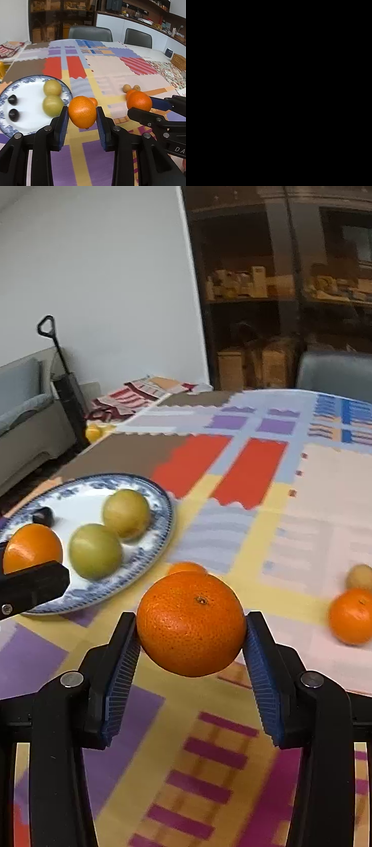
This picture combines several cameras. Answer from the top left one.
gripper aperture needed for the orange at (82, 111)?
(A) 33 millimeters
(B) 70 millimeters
A
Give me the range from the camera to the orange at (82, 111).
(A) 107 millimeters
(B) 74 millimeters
A
